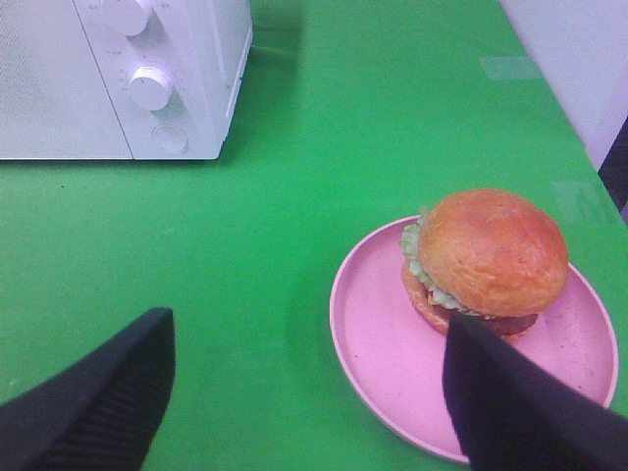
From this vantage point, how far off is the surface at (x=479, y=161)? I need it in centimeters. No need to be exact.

It's 54 centimeters away.

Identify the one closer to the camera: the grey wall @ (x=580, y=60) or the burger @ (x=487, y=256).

The burger is closer to the camera.

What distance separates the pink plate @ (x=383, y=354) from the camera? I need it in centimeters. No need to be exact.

Roughly 38 centimeters from the viewpoint.

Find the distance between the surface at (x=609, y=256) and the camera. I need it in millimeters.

About 447 millimeters.

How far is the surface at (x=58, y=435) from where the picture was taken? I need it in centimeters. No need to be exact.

Roughly 7 centimeters from the viewpoint.

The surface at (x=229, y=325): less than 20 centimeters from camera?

no

